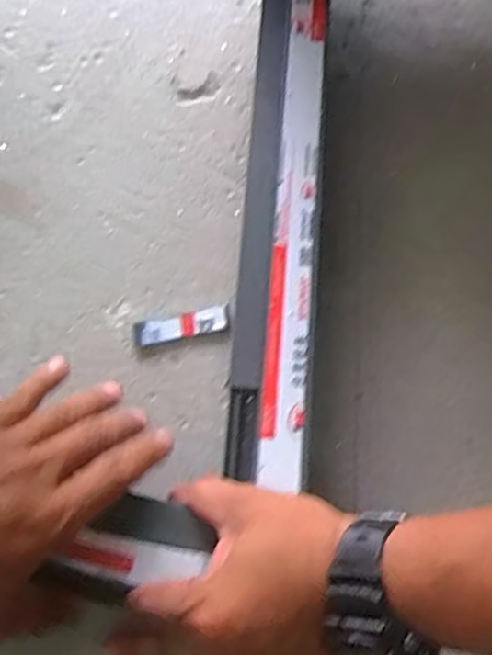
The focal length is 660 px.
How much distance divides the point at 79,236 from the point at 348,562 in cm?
29.8

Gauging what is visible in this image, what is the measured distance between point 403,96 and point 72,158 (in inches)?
10.46

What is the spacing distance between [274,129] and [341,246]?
0.327ft

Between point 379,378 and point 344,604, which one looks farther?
point 379,378

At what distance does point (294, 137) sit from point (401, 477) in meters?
0.24

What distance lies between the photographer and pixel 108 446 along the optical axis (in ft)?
1.19

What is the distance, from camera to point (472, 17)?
0.55 metres

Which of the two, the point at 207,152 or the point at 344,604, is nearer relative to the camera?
the point at 344,604

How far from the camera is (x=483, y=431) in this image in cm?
44.5

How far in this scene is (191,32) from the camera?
20.83 inches

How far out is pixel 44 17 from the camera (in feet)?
1.73

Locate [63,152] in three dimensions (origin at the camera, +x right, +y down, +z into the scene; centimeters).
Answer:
(-13.9, -13.4, 49.3)

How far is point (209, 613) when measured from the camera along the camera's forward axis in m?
0.30

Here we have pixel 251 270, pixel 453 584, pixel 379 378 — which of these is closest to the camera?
pixel 453 584

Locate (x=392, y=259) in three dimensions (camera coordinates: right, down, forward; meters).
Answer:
(0.108, -0.051, 0.486)

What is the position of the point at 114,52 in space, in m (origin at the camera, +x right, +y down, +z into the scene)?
(-0.106, -0.223, 0.522)

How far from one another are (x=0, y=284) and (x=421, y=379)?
0.30m

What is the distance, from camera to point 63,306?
1.513 feet

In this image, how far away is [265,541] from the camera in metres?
0.32

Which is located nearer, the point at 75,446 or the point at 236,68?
the point at 75,446

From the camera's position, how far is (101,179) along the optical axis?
48.7 centimetres

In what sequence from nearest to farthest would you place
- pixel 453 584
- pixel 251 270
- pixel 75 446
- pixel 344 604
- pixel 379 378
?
pixel 453 584, pixel 344 604, pixel 75 446, pixel 251 270, pixel 379 378

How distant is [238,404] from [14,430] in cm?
15.4
